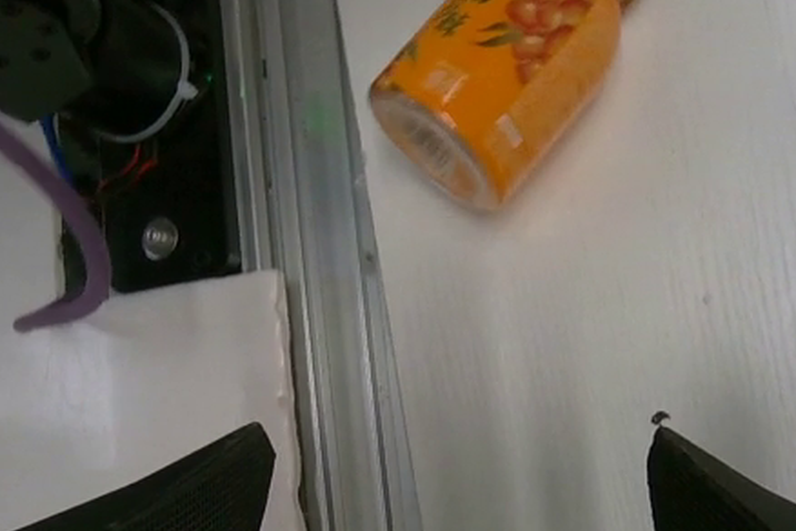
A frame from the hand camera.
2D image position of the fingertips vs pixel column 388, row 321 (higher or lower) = lower
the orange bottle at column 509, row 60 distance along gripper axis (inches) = 5.9
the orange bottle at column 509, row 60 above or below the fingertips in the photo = above
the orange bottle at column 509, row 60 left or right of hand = right
